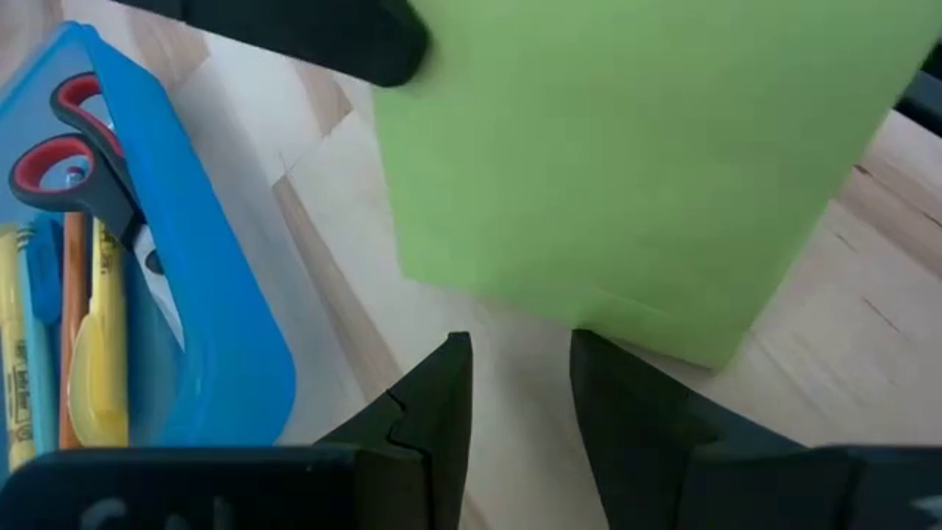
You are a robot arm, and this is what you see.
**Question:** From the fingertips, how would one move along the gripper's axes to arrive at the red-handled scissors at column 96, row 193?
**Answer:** Left by 16.1cm, up by 2.0cm, forward by 8.9cm.

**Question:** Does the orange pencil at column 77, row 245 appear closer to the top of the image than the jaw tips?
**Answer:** Yes.

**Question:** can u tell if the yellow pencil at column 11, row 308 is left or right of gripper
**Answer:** Left.

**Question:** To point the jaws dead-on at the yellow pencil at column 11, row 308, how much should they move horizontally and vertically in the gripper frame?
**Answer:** Left by 21.8cm, down by 3.3cm.

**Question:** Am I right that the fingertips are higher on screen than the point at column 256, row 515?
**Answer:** Yes.

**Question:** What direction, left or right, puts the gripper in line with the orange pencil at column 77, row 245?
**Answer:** Left.

